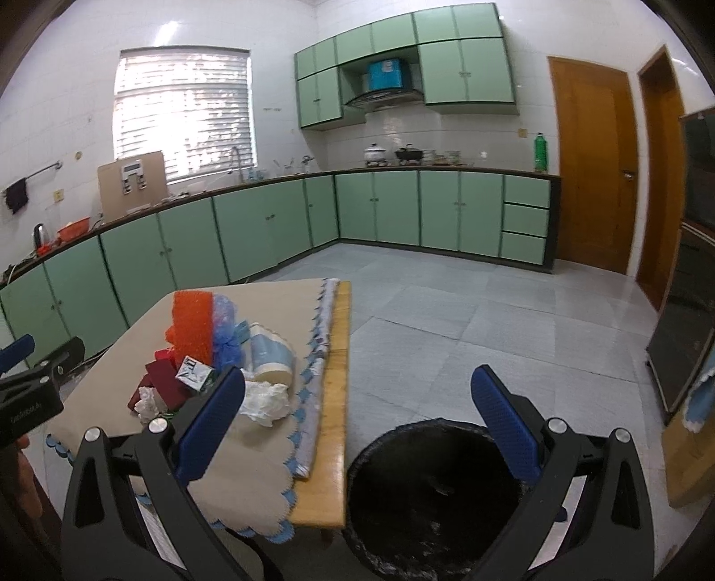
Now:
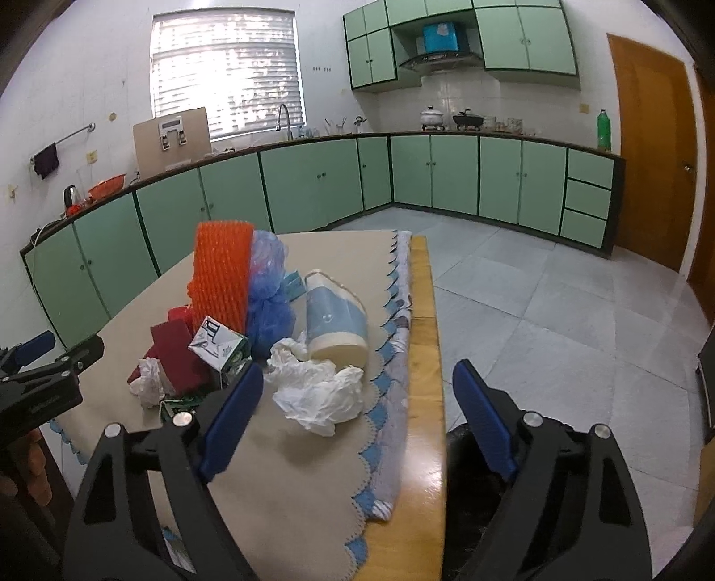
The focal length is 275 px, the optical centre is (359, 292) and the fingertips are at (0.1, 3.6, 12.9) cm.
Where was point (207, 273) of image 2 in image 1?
[183, 327]
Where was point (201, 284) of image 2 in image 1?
[180, 334]
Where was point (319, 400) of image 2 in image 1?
[259, 403]
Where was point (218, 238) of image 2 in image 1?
[190, 303]
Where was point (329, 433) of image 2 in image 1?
[268, 424]
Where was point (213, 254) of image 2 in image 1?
[187, 313]
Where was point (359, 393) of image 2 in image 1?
[286, 400]
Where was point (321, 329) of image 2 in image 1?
[260, 361]
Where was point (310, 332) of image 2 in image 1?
[254, 363]
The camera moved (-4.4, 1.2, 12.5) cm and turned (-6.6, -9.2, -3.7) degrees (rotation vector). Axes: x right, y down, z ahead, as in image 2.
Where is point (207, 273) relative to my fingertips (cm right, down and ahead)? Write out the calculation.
Same point in image 1: (183, 327)
Lens distortion: too large to triangulate
Depth by eye ≈ 22.9 cm
Right of the camera ≈ -14.3 cm
Down from the camera ≈ -1.7 cm
Offset = (right, down, depth) - fingertips = (-14.3, -1.7, 22.9) - (0.1, 3.6, 12.9) = (-14.4, -5.3, 10.0) cm
Between the fingers? no
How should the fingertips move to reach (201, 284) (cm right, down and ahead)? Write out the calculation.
Same point in image 1: (180, 334)
Lens distortion: too large to triangulate
Depth by eye ≈ 22.9 cm
Right of the camera ≈ -14.9 cm
Down from the camera ≈ -0.8 cm
Offset = (right, down, depth) - fingertips = (-14.9, -0.8, 22.9) - (0.1, 3.6, 12.9) = (-15.0, -4.4, 10.0) cm
Between the fingers? no
